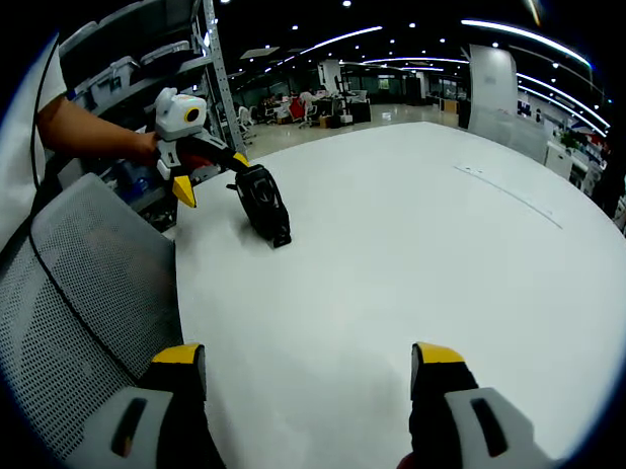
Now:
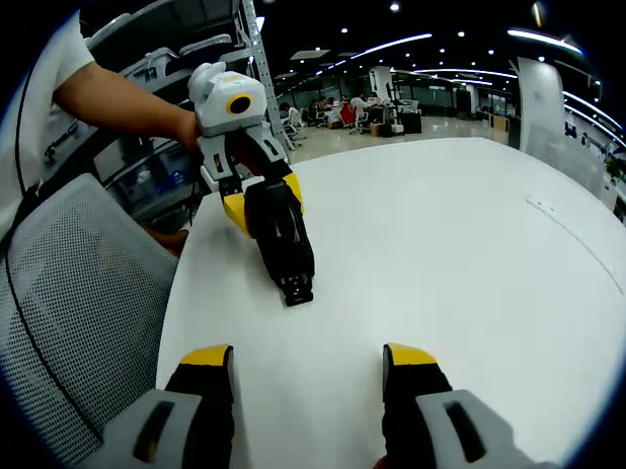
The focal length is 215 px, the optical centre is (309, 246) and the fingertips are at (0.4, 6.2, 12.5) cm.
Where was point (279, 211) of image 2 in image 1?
[264, 187]
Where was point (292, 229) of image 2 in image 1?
[273, 195]
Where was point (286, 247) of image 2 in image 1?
[270, 210]
